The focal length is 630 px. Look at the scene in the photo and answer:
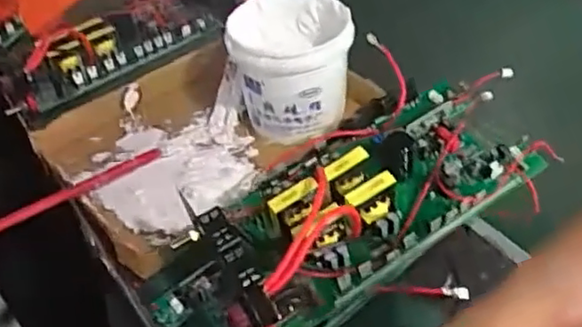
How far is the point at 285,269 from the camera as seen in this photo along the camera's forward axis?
434 mm

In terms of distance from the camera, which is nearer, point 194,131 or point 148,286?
point 148,286

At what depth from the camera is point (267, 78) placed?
1.969 ft

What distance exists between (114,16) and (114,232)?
13.82 inches

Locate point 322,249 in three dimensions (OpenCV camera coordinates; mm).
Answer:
(24, 63, 468)

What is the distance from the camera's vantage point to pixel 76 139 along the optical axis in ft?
2.280

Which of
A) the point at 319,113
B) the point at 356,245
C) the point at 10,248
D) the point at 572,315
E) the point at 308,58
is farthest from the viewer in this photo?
the point at 10,248

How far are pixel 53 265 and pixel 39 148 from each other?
45.1cm

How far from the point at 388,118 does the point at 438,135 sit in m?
0.049

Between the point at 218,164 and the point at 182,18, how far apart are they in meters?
0.297

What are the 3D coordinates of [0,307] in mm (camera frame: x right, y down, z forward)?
(-617, 304, 1385)

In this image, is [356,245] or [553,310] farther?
[356,245]

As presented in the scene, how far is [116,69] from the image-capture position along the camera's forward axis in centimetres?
78.2

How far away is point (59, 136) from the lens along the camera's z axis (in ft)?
2.222

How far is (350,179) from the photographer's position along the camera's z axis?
496mm

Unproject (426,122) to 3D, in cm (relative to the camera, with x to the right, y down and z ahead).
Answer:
(11.6, -3.5, 53.0)

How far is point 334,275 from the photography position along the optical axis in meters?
0.462

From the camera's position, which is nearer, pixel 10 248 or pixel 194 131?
pixel 194 131

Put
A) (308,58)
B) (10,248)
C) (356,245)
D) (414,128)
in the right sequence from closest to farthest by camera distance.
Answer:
(356,245)
(414,128)
(308,58)
(10,248)

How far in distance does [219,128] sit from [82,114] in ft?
0.498

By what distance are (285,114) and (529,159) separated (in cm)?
24.0

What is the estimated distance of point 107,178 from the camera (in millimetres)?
602

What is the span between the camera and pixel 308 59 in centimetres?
57.8
